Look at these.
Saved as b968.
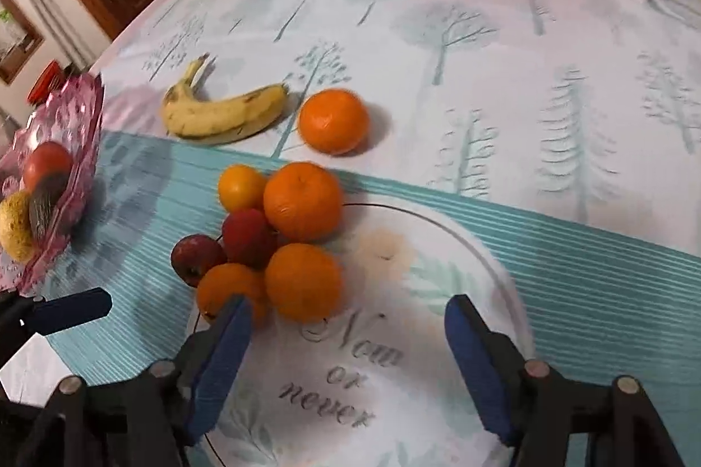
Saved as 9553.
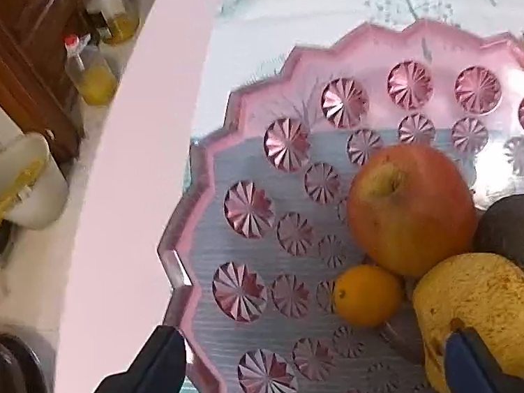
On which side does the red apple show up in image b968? left
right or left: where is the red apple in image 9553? right
